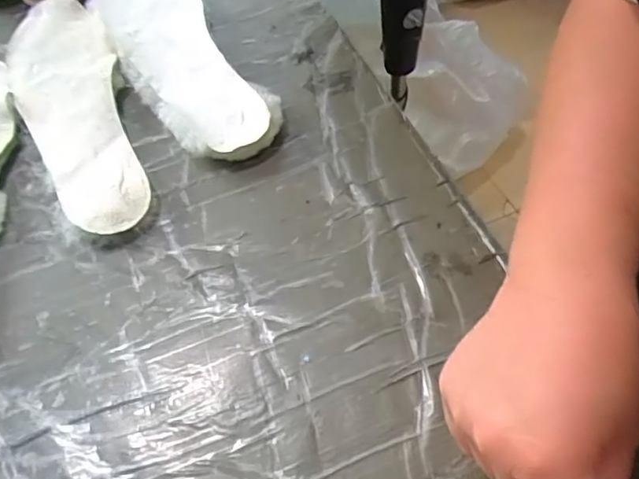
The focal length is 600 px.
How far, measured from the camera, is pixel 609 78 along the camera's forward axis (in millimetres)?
295

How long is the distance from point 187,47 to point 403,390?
34.7 centimetres

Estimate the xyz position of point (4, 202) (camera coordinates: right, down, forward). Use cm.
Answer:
(-24.2, -2.8, 45.5)

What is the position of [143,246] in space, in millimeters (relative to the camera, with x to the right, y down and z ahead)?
(-131, 5, 443)

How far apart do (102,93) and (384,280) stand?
0.930ft

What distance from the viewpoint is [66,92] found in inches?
19.74

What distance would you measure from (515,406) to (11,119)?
44.5 cm

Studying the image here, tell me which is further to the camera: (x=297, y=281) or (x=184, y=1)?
(x=184, y=1)

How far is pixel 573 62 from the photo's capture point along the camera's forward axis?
31.4 centimetres

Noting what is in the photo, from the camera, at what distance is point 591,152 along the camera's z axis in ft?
0.924

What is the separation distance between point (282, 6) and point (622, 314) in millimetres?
452

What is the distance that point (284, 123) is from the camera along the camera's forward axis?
49.5 centimetres

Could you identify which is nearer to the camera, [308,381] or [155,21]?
[308,381]

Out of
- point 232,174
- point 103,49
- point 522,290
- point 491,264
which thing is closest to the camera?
point 522,290

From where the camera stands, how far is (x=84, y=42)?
0.527 m

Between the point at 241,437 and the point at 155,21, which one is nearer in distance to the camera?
the point at 241,437

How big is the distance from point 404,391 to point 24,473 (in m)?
0.235

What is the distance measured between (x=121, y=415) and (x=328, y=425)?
0.131 meters

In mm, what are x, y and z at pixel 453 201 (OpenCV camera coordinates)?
(102, -29, 454)

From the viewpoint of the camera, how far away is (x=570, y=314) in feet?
0.808

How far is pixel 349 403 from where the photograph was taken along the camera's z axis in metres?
0.382

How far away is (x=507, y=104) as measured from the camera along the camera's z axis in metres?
1.414

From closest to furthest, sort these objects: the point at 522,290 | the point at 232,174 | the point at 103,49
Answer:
the point at 522,290 → the point at 232,174 → the point at 103,49
